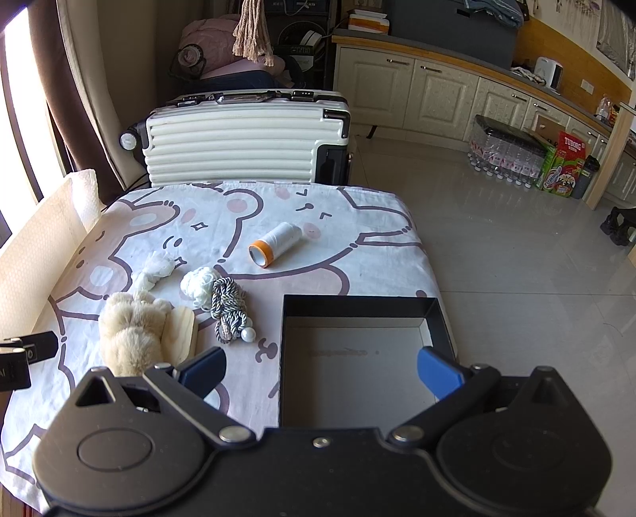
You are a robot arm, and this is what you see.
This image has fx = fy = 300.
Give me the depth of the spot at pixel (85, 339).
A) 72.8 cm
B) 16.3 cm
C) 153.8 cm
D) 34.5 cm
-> D) 34.5 cm
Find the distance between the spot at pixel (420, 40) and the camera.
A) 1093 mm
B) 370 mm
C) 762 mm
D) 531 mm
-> A) 1093 mm
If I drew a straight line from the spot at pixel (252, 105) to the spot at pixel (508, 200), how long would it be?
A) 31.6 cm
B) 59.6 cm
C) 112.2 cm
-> C) 112.2 cm
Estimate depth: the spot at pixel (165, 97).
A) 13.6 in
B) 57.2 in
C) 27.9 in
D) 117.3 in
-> C) 27.9 in
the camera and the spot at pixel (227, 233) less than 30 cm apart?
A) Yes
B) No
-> B) No
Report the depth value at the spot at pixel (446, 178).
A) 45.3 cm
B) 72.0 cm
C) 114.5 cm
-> C) 114.5 cm
